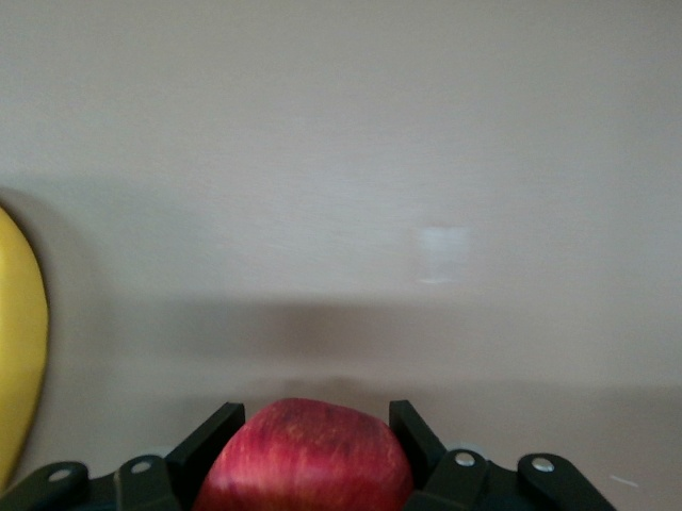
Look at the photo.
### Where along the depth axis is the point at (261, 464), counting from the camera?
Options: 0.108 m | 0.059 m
0.108 m

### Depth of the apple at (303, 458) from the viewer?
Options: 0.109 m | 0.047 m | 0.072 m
0.109 m

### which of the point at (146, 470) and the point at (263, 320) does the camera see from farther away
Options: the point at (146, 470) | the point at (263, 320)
the point at (263, 320)

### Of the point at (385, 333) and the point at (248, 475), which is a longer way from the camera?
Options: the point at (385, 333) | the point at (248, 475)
the point at (385, 333)

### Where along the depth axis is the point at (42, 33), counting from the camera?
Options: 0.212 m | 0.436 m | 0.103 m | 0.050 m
0.212 m

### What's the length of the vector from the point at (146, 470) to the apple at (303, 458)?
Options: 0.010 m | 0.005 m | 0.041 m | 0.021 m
0.041 m

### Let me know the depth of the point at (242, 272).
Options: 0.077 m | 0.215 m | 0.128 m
0.215 m

